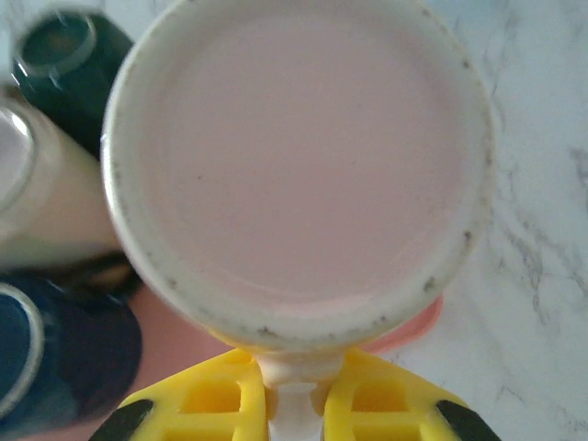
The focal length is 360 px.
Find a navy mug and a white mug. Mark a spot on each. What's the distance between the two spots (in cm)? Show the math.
Navy mug: pixel (70, 354), depth ≈ 18.3 cm
White mug: pixel (297, 165), depth ≈ 5.6 cm
Difference across the image ≈ 13.8 cm
Depth difference = 18.3 - 5.6 = 12.7 cm
Distance = √(difference across the image² + depth difference²) = √(13.8² + 12.7²) = 18.8 cm
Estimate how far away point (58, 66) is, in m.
0.20
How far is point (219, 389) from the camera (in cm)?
7.1
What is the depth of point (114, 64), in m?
0.21
